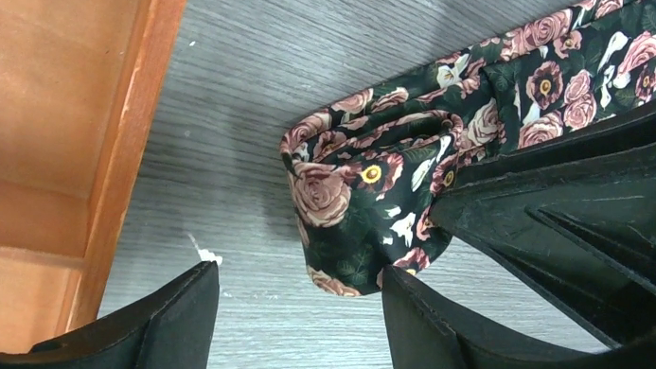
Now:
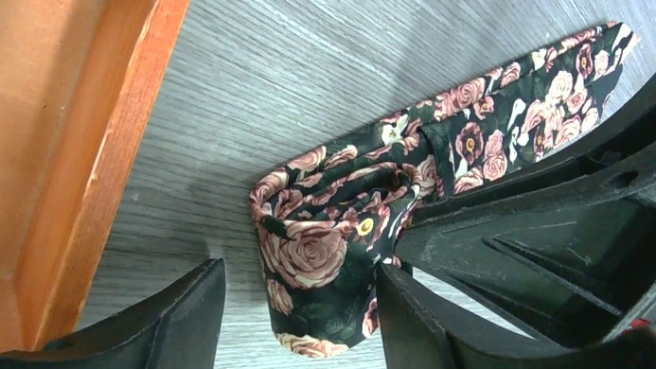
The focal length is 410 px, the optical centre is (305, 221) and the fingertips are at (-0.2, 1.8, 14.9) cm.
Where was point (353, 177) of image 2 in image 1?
[402, 122]
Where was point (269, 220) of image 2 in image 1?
[286, 159]
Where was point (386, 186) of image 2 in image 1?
[431, 134]
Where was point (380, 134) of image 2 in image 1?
[434, 76]
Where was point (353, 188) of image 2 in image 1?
[399, 133]
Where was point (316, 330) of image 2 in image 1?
[328, 268]
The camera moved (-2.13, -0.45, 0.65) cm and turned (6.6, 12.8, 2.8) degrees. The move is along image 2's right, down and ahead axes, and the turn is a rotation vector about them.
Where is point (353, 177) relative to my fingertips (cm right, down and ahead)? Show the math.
In image 1: (402, 122)
Lens distortion: small
Corrected for the turn = (402, 122) rotated by (-6.6, -12.8, -2.8) degrees = (304, 171)
Shift in x = 304 - 353 = -49 px
Pixels from centre = 304 - 305 = -1 px
Depth = (focal length * move right - pixels from centre * move ahead) / shift = (410 * (-2.13) - (-1) * 0.65) / (-49) = (-873.3 - (-0.65)) / (-49) = -872.65 / (-49) = 17.8 cm
Right of the camera = (x - centre x) * depth / focal length = (353 - 305) * 17.8 / 410 = 2.1 cm
Down from the camera = (y - centre y) * depth / focal length = (177 - 221) * 17.8 / 410 = -1.9 cm
Offset = (right, down, depth) - fingertips = (2.1, -1.9, 17.8) - (-0.2, 1.8, 14.9) = (2.3, -3.7, 2.9) cm
Is that point where the fingertips would close? no
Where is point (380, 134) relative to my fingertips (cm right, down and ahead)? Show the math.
In image 1: (434, 76)
Lens distortion: small
Corrected for the turn = (434, 76) rotated by (-6.6, -12.8, -2.8) degrees = (330, 129)
Shift in x = 330 - 380 = -50 px
Pixels from centre = 330 - 305 = 25 px
Depth = (focal length * move right - pixels from centre * move ahead) / shift = (410 * (-2.13) - 25 * 0.65) / (-50) = (-873.3 - 16.25) / (-50) = -889.55 / (-50) = 17.8 cm
Right of the camera = (x - centre x) * depth / focal length = (380 - 305) * 17.8 / 410 = 3.3 cm
Down from the camera = (y - centre y) * depth / focal length = (134 - 221) * 17.8 / 410 = -3.8 cm
Offset = (right, down, depth) - fingertips = (3.3, -3.8, 17.8) - (-0.2, 1.8, 14.9) = (3.5, -5.6, 2.9) cm
Is that point where the fingertips would close? no
